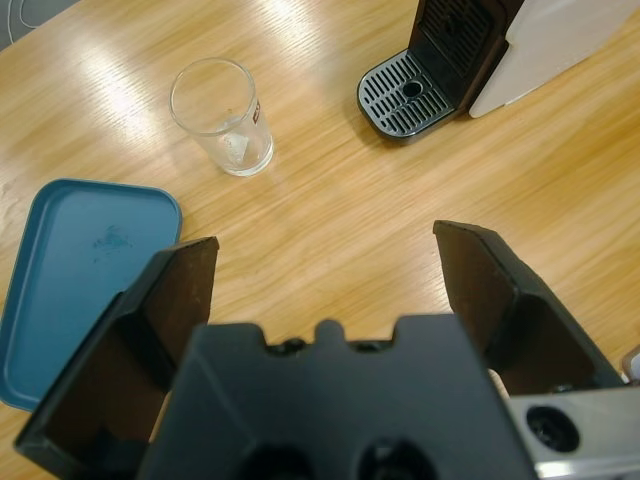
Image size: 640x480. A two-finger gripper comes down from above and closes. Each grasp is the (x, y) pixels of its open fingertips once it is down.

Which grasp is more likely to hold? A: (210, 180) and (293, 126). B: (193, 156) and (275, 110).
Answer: B

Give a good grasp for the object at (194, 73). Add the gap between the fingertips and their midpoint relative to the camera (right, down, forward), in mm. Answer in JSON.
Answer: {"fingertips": [[176, 135], [262, 85]], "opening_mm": 90, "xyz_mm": [-97, -136, 270]}

